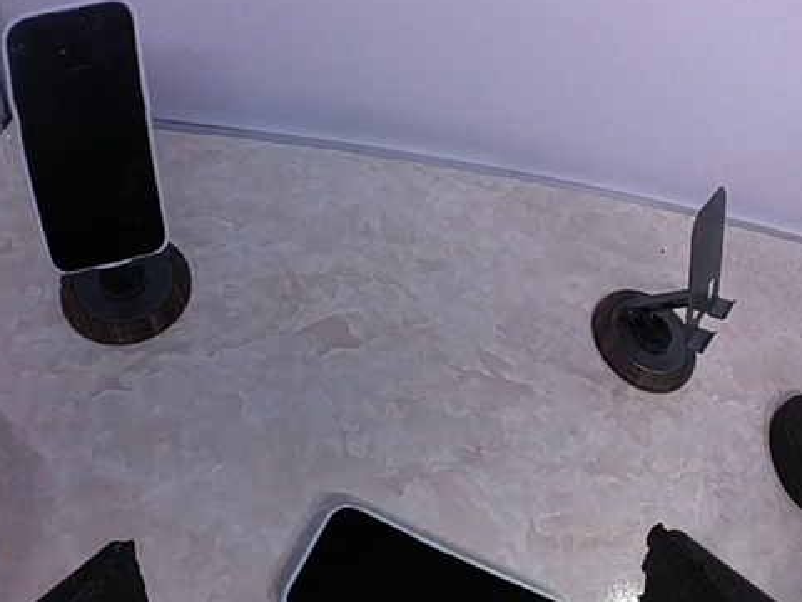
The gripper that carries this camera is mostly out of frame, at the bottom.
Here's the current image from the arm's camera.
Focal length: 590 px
Which way should the end effector shift to line up with the phone stand located at [121, 305], left or right?
Left.
remaining end effector advance to the phone stand located at [121, 305]?
About 25.7 cm.
